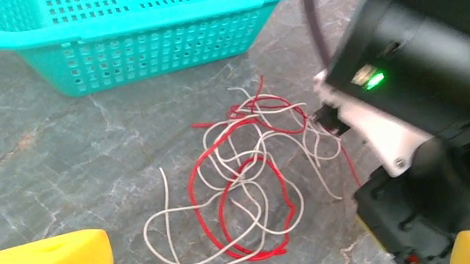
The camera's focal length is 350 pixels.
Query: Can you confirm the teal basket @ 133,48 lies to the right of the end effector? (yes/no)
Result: No.
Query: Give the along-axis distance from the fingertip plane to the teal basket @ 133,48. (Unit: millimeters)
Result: 206 mm ahead.
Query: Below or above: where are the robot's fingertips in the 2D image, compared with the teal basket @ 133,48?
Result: In the 2D image, the robot's fingertips are below the teal basket @ 133,48.
